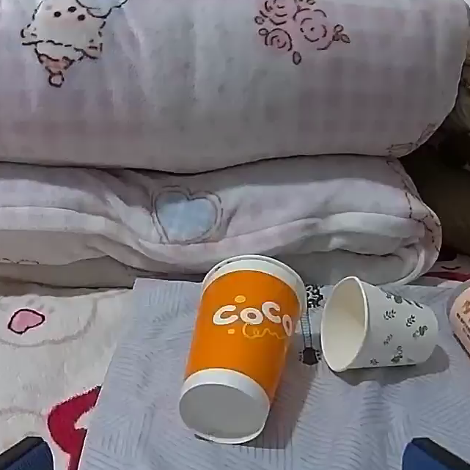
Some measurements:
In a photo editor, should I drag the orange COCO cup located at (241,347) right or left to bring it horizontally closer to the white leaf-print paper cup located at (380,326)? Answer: Right.
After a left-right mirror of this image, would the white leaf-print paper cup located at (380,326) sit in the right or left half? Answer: Left.
